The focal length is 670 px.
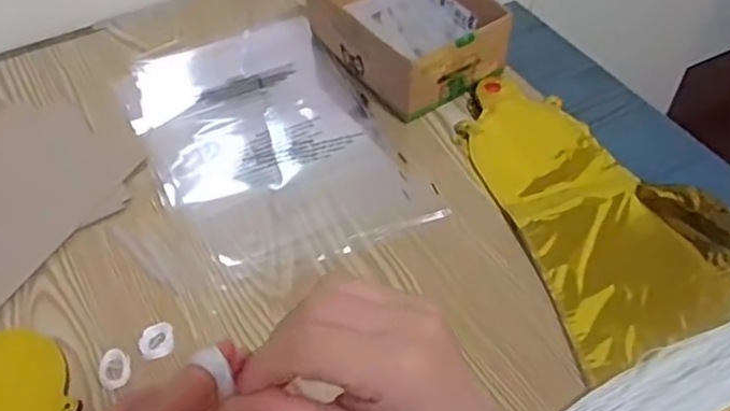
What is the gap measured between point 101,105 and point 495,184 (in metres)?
0.40

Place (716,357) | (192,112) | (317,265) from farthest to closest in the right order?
(192,112)
(317,265)
(716,357)

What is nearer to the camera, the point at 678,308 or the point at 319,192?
the point at 678,308

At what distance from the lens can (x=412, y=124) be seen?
0.66 m

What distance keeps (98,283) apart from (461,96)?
384 millimetres

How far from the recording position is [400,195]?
0.60 metres

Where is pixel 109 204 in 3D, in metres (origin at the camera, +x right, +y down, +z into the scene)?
(-0.228, 0.001, 0.592)

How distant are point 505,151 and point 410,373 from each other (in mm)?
423

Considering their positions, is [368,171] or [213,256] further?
[368,171]

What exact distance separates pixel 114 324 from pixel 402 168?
28.4 cm

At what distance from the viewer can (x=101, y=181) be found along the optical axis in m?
0.61

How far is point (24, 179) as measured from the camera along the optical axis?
2.017 feet

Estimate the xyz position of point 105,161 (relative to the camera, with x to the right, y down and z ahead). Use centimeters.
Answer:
(-24.5, -4.0, 63.0)

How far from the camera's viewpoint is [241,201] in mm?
590

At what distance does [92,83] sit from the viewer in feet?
2.30

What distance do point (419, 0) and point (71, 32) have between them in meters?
0.39

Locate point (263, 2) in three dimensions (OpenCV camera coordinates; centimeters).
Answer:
(-12.2, -24.1, 82.2)

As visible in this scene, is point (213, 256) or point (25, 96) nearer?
point (213, 256)

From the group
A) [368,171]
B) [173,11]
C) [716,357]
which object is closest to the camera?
[716,357]

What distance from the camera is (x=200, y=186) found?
0.60 meters

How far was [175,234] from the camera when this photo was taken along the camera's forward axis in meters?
0.56

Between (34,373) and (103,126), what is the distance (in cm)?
27.2

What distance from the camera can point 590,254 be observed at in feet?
1.78
